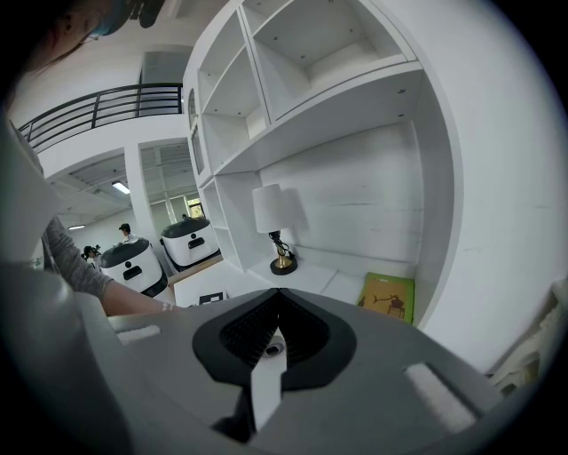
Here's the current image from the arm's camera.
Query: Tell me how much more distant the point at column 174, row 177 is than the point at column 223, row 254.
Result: 2.397 m
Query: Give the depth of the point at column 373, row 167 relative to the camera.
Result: 0.342 m
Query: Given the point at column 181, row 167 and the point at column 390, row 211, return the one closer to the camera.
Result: The point at column 390, row 211
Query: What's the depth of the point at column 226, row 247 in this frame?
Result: 0.853 m
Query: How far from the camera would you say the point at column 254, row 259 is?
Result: 0.701 m
